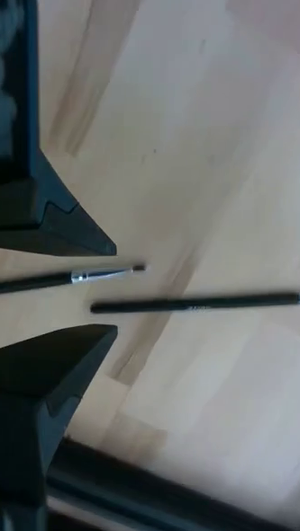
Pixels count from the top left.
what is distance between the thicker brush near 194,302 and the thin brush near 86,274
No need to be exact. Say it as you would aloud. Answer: Six centimetres
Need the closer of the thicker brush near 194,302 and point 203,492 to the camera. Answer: The thicker brush near 194,302
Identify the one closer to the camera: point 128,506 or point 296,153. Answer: Point 296,153
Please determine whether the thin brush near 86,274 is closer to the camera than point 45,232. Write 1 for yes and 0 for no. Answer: 0
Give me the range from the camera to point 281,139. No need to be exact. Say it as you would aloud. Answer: Thirteen centimetres
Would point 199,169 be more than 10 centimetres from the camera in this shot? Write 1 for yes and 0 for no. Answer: 1
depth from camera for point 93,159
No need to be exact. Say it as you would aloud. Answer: Fourteen centimetres
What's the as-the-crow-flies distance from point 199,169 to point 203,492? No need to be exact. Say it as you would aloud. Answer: Nineteen centimetres
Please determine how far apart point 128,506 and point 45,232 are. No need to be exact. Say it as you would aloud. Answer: Seventeen centimetres
